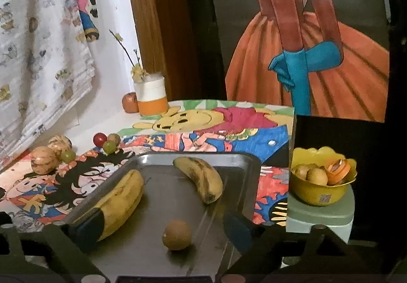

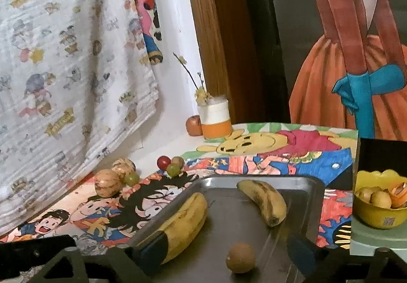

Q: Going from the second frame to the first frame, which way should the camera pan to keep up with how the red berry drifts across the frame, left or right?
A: left
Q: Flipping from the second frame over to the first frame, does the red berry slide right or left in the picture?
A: left
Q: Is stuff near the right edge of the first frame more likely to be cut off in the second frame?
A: yes
